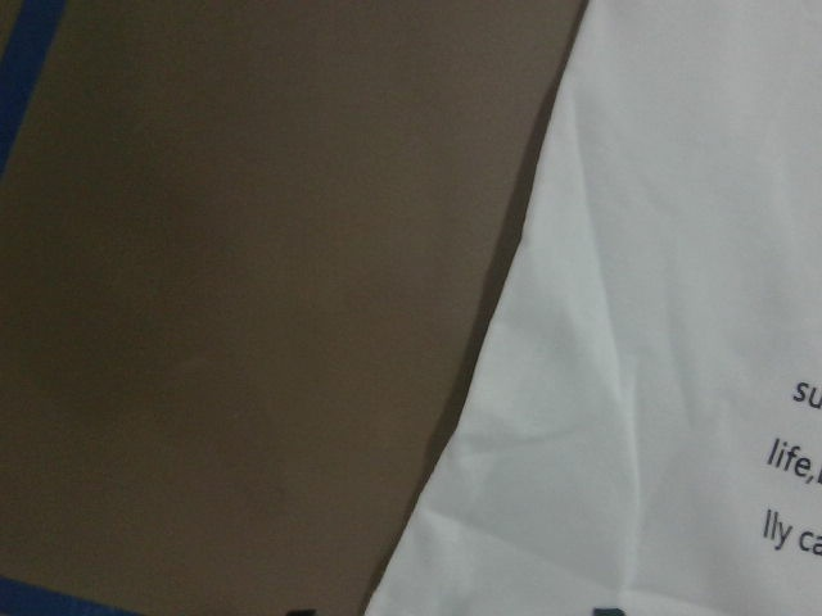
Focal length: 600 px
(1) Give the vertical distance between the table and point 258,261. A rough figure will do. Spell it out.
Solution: zero centimetres
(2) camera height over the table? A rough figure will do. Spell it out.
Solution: seventeen centimetres
